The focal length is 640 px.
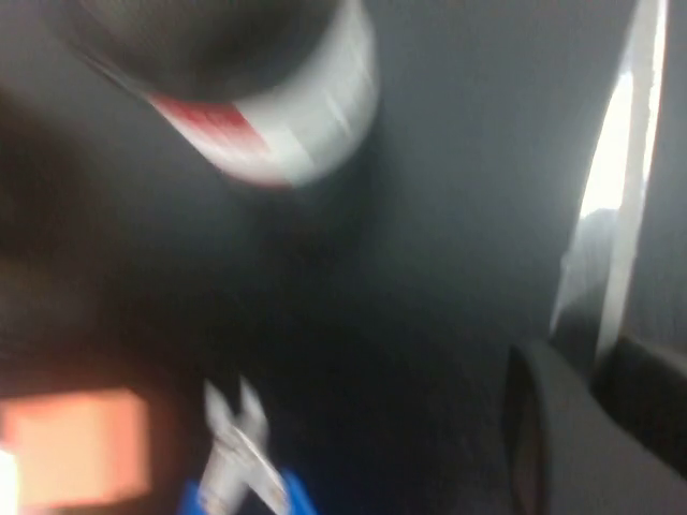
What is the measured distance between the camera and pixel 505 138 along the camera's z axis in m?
0.373

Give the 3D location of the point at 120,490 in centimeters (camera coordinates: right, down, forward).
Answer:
(-10.1, 10.7, 30.7)

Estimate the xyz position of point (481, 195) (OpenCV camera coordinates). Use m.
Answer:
(0.083, -0.039, 0.366)

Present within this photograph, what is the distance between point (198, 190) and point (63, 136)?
0.095 meters

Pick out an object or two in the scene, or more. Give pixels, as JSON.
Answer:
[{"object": "steel blade", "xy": [617, 182]}]

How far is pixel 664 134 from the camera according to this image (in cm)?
36.7

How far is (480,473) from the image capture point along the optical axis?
306 millimetres

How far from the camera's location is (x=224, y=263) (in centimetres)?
35.4

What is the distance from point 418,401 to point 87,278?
18.9cm

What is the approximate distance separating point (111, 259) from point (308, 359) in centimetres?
12.5

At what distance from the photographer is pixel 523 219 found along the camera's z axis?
35.8 centimetres

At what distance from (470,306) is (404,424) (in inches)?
2.80

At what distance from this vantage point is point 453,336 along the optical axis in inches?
13.02

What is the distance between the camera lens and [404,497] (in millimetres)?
302

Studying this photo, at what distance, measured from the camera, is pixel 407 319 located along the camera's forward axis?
335 millimetres
